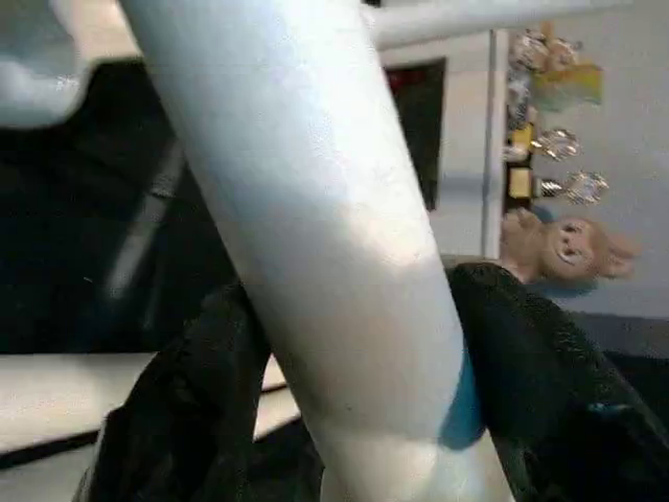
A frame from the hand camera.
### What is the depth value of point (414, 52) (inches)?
About 26.5 inches

